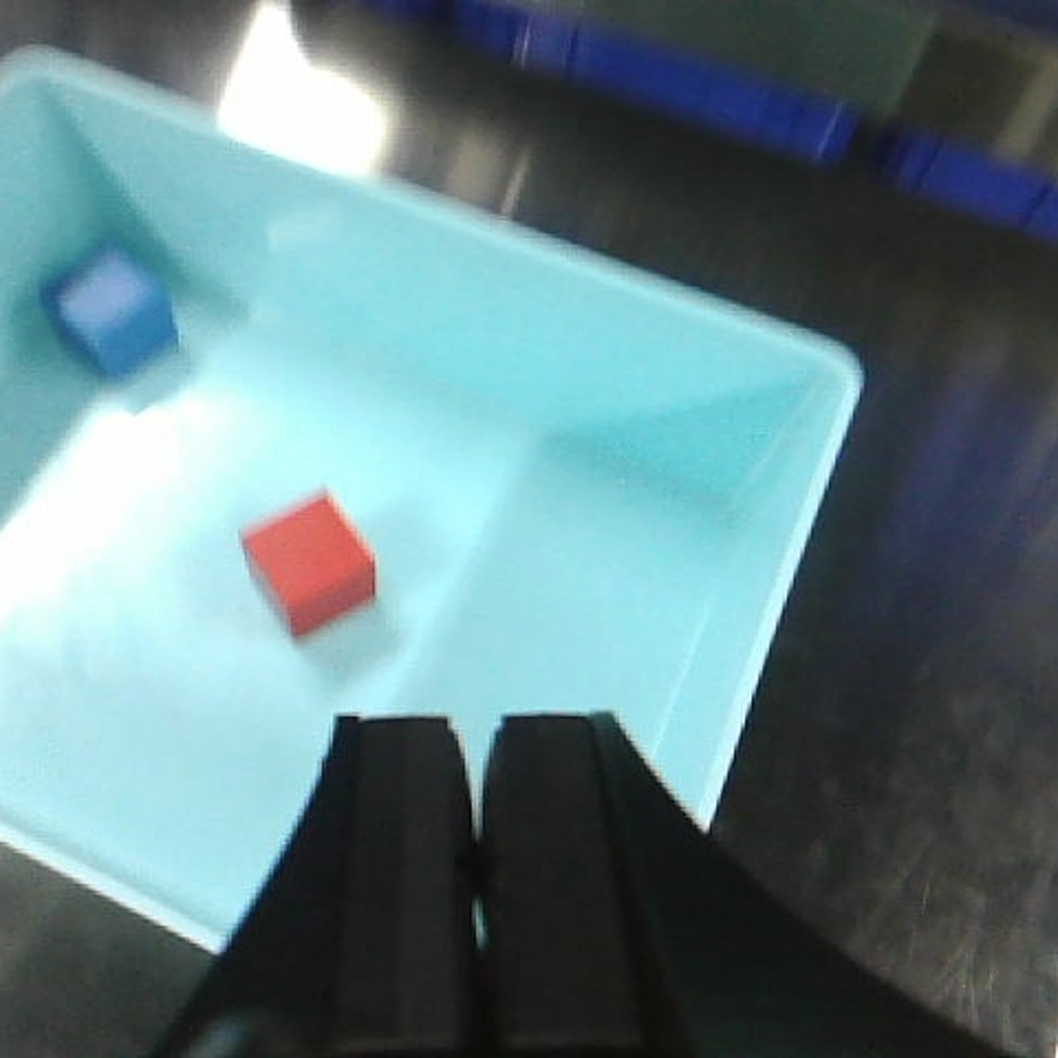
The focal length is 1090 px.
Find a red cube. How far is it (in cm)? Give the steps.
Location: (307, 560)
Endpoints: (285, 511), (341, 619)
Span in the image = sqrt((341 - 285)^2 + (619 - 511)^2) = 122 px
True span ≈ 4.5 cm
Depth = focal length * true span / span in the image = 1090 * 4.5 / 122 = 40.2 cm
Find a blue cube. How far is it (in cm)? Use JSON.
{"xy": [109, 311], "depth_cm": 43.0}
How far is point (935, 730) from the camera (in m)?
0.408
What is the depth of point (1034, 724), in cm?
41.1
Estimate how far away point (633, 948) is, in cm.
8.1
